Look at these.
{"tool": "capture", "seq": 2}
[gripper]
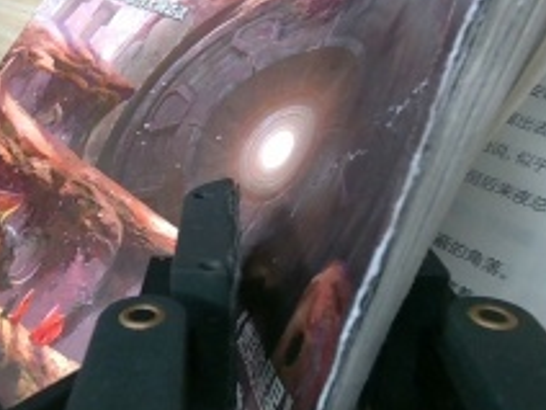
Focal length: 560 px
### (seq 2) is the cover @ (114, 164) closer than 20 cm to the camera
Yes

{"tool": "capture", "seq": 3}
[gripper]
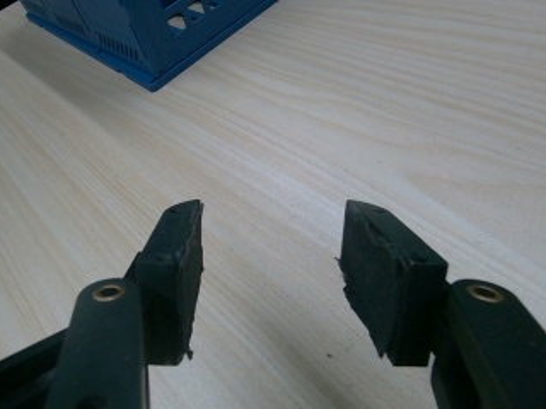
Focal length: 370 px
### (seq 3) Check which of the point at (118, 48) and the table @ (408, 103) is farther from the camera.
point at (118, 48)

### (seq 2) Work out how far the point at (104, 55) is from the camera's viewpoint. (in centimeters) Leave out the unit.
16.3

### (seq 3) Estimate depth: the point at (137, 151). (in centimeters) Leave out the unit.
21.9

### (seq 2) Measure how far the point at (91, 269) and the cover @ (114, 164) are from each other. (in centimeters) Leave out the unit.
2.9

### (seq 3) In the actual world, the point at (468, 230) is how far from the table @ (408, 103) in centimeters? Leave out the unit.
8.1

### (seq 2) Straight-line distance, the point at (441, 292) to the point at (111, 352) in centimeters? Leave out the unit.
4.3

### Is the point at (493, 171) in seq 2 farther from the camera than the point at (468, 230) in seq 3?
No

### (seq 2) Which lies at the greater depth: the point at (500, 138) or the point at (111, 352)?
point at (500, 138)

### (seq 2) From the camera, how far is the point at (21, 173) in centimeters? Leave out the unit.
16.1

